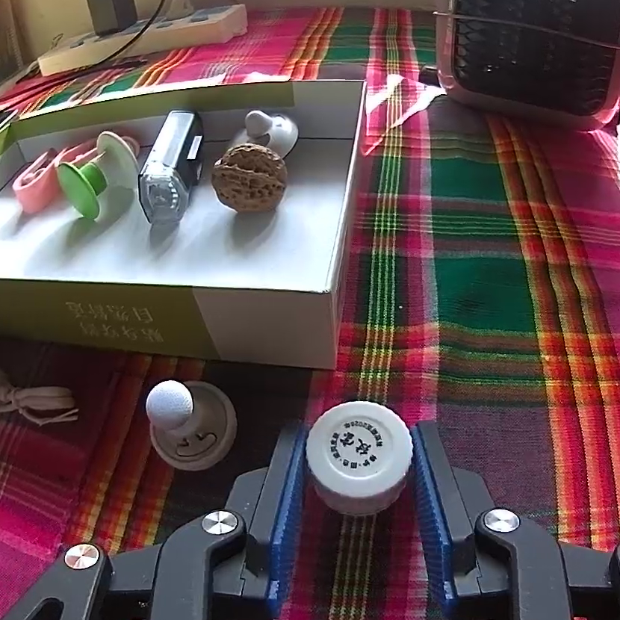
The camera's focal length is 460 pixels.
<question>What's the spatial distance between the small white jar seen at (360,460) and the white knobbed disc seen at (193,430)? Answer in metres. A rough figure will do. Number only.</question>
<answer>0.04</answer>
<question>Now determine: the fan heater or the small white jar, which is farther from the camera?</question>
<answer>fan heater</answer>
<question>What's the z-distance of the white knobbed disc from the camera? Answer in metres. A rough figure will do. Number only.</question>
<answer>0.11</answer>
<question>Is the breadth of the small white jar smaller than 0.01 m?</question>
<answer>No</answer>
